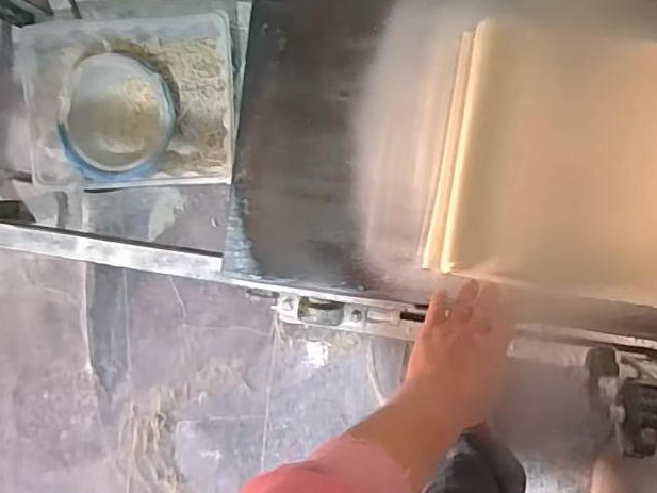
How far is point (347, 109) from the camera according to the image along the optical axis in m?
0.698

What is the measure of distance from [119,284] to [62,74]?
16.56 inches

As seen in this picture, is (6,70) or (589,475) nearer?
(589,475)

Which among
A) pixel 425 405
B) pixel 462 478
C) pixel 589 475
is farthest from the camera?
pixel 589 475

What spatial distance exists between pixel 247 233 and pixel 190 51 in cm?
56.7

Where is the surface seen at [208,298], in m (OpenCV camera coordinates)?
(-0.230, 0.100, 1.188)

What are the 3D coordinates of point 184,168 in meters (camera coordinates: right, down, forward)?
(-0.270, -0.146, 1.167)

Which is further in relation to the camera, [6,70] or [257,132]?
[6,70]

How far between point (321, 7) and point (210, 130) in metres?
0.512

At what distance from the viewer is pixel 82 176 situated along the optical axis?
1.118 m

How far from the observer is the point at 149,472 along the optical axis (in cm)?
124.9

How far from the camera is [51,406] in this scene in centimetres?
125.5

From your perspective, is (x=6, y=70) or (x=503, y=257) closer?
(x=503, y=257)

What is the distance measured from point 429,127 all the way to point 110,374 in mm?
873

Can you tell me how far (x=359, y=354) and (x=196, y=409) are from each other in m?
0.343

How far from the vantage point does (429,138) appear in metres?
0.672

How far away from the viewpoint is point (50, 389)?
1275 millimetres

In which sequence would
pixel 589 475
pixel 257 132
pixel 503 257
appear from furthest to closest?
pixel 589 475 → pixel 257 132 → pixel 503 257

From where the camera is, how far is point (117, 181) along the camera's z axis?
1146 millimetres

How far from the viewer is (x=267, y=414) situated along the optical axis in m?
1.204

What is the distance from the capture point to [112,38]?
3.748ft

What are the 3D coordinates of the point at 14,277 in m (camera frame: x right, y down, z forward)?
(-0.637, 0.063, 1.265)

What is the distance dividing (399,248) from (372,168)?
9.4cm
